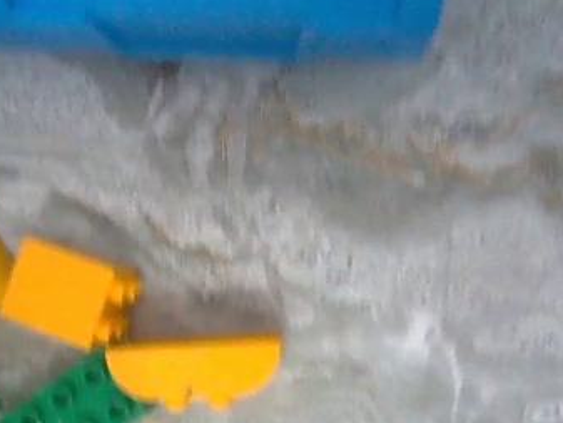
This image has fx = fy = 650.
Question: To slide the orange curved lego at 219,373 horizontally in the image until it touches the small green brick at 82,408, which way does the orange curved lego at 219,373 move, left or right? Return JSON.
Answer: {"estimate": "left"}

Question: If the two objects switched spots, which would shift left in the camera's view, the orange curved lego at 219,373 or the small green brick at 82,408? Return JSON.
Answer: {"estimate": "the orange curved lego"}

